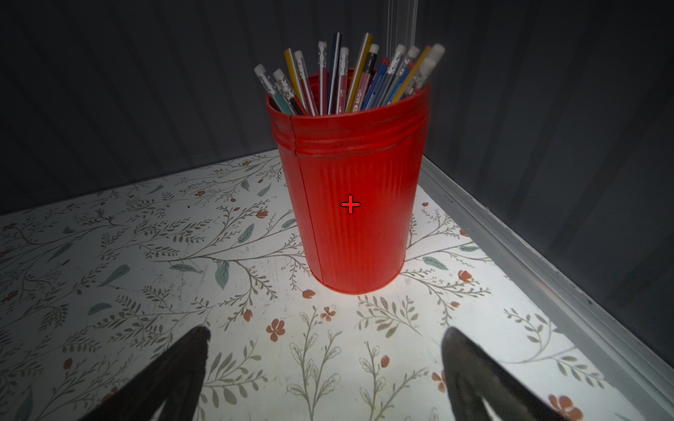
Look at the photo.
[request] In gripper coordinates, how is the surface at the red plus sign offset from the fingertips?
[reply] Right 1.9 cm; up 1.8 cm; forward 7.8 cm
